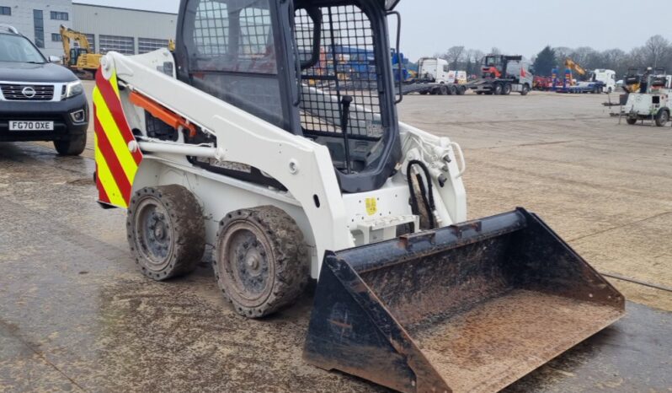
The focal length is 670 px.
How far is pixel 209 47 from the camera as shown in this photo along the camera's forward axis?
4.65 meters

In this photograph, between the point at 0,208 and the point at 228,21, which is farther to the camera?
the point at 0,208

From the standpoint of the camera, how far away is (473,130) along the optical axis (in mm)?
17750

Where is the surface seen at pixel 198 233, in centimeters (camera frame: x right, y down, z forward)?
(-95, 25, 462)

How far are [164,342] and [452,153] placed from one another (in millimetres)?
2268

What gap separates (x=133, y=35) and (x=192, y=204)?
67.1m

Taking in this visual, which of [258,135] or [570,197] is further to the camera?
[570,197]

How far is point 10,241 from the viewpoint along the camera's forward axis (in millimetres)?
5625

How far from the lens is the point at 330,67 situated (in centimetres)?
493

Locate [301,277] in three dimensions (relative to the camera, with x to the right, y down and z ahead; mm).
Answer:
(-204, 474, 3916)

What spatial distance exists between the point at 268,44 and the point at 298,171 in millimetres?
954

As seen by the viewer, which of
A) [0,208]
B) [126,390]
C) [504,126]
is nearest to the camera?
[126,390]

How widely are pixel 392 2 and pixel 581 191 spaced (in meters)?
5.26

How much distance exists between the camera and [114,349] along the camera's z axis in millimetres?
3660

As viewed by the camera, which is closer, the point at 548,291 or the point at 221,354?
the point at 221,354

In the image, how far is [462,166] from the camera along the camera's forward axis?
4.65m

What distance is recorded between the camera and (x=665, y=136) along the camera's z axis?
1839 centimetres

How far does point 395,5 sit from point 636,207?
4.79 meters

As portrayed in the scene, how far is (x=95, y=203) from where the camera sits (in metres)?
7.20

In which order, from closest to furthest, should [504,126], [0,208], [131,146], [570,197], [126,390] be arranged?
[126,390]
[131,146]
[0,208]
[570,197]
[504,126]

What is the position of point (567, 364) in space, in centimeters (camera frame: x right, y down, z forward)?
(127, 92, 368)

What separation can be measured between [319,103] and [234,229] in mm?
1340

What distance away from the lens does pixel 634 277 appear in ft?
17.2
